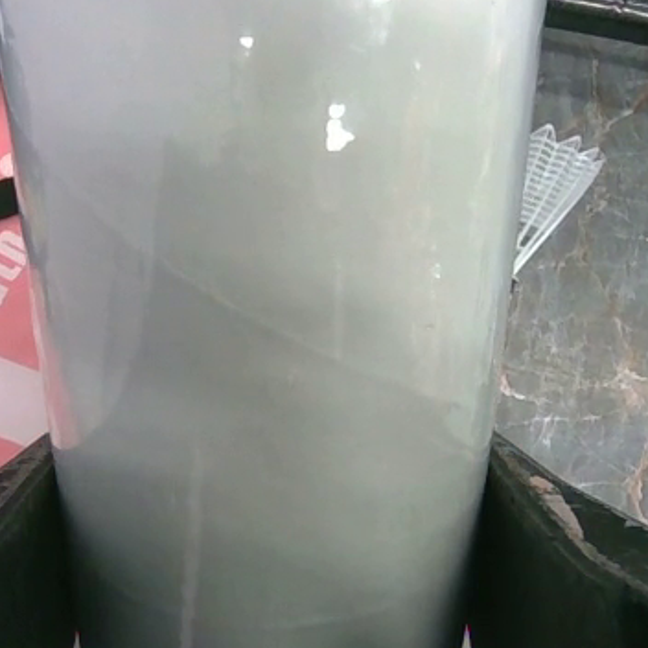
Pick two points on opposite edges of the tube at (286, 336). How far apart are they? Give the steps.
True span ≈ 5.5 cm
Opposite edges: (39, 336), (501, 336)
Span in pixels = 501 − 39 = 462 px
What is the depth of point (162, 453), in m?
0.090
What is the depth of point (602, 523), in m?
0.094
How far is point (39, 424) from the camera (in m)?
0.294
